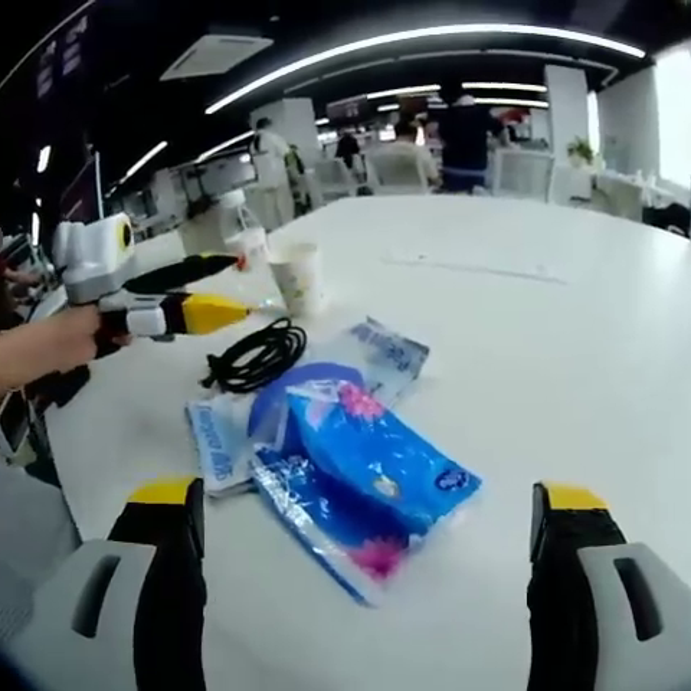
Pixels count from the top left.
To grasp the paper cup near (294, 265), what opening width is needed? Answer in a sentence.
In reality, the paper cup near (294, 265) is 59 mm wide.

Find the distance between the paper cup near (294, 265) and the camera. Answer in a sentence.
Looking through the camera, the paper cup near (294, 265) is about 342 mm away.

